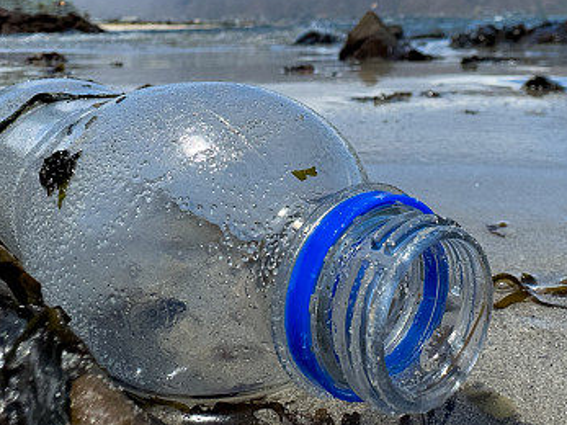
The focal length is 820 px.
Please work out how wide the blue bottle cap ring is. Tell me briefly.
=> Something like 1.3 in.
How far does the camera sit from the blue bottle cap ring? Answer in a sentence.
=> The camera is 5.0 in from the blue bottle cap ring.
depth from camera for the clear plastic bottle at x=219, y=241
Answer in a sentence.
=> The clear plastic bottle at x=219, y=241 sits about 5.8 in away.
